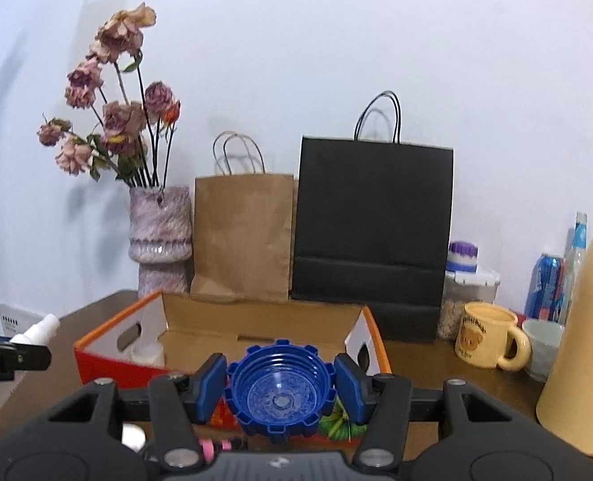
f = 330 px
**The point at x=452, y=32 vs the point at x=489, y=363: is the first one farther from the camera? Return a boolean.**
true

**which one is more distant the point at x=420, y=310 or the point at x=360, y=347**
the point at x=420, y=310

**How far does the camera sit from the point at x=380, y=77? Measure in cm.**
58 cm

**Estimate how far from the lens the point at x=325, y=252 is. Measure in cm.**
54 cm

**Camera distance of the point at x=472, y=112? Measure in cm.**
56 cm

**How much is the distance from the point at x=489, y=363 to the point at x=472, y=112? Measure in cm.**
47 cm

